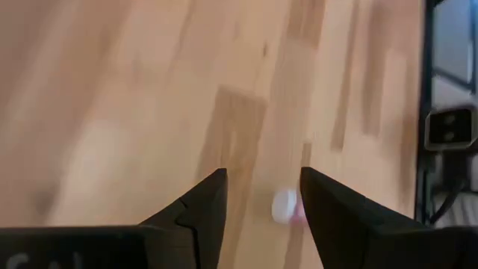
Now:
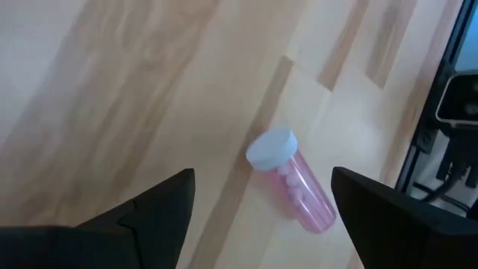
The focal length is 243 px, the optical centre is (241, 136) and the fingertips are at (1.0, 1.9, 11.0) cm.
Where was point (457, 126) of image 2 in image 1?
[444, 151]
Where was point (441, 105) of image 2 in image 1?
[428, 137]
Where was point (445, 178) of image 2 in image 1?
[446, 195]
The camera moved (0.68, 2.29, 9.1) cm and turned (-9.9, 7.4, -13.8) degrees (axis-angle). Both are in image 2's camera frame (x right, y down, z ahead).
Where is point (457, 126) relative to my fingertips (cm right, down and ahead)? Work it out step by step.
Same point in image 1: (444, 151)
Lens distortion: small
Corrected for the turn = (444, 151) rotated by (9.9, -7.4, 13.8) degrees = (391, 150)
Disparity in x = 391 - 457 = -66 px
Pixels from centre = 391 - 241 = 150 px
Depth = (focal length * move right - pixels from centre * move ahead) / disparity = (243 * 0.68 - 150 * 9.1) / (-66) = (165.24 - 1365) / (-66) = -1199.76 / (-66) = 18.2 cm
Right of the camera: about 16.4 cm
Down from the camera: about -0.8 cm
From the fingertips = (right, down, depth) - fingertips = (16.4, -0.8, 18.2) - (1.0, 1.9, 11.0) = (15.4, -2.7, 7.2) cm
Between the fingers? no
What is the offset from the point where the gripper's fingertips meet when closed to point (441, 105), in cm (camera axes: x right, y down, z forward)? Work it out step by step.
Same point in image 1: (428, 137)
Lens distortion: small
Corrected for the turn = (428, 137) rotated by (9.9, -7.4, 13.8) degrees = (382, 134)
Disparity in x = 382 - 441 = -59 px
Pixels from centre = 382 - 241 = 141 px
Depth = (focal length * move right - pixels from centre * move ahead) / disparity = (243 * 0.68 - 141 * 9.1) / (-59) = (165.24 - 1283.1) / (-59) = -1117.86 / (-59) = 18.9 cm
Right of the camera: about 15.8 cm
Down from the camera: about -2.5 cm
From the fingertips = (right, down, depth) - fingertips = (15.8, -2.5, 18.9) - (1.0, 1.9, 11.0) = (14.8, -4.4, 7.9) cm
Between the fingers? no
